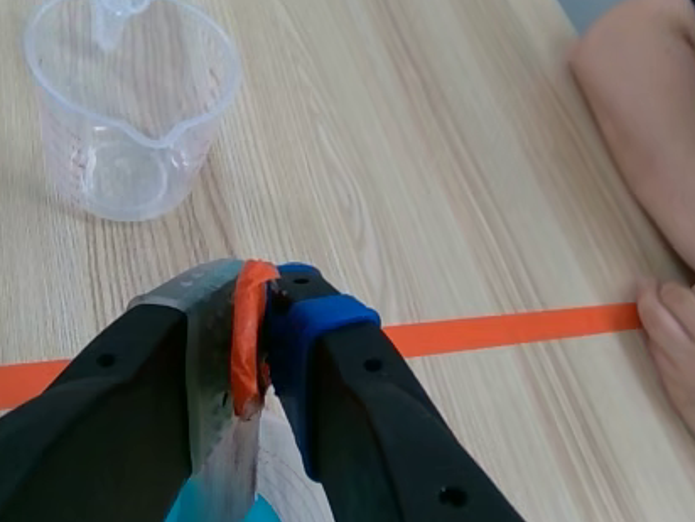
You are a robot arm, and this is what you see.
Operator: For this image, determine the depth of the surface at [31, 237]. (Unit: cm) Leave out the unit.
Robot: 31.9
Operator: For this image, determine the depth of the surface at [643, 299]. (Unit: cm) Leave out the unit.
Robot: 44.6
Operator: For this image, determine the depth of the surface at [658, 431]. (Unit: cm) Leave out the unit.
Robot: 40.8
